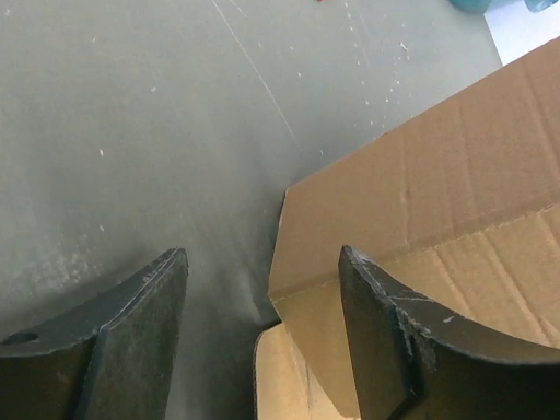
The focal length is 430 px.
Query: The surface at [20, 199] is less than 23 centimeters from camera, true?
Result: yes
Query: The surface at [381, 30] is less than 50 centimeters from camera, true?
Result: yes
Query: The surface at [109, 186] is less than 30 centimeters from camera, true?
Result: yes
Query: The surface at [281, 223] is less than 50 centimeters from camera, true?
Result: yes
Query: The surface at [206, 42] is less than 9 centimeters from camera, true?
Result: no
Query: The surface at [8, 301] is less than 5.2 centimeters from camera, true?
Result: no
